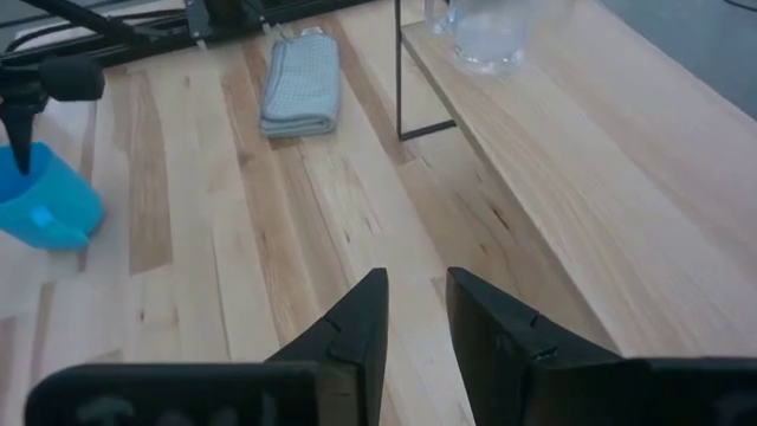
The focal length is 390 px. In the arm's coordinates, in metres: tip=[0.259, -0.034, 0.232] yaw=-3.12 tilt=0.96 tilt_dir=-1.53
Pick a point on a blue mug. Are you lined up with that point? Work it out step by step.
Blue mug: at (51, 205)
Where the gripper would land if it went straight down: (401, 408)
Gap right in the picture ≈ -0.339 m
Gap up in the picture ≈ 0.172 m
Picture right, in the arm's axes = (cos(yaw), sin(yaw)) = (cos(-3.12), sin(-3.12)) = (-1.000, -0.022)
Picture up, in the arm's axes = (-sin(yaw), cos(yaw)) = (0.022, -1.000)
Move = gap right × picture right + gap up × picture up = -0.339 × (-1.000, -0.022) + 0.172 × (0.022, -1.000) = (0.343, -0.165) m
Target = tip + move = (0.259, -0.034) + (0.343, -0.165) = (0.602, -0.199) m
Distance to move = √(0.343² + (-0.165)²) = 0.381 m
Lined up (within 0.02 m)? 0.381 ≥ 0.02, so no
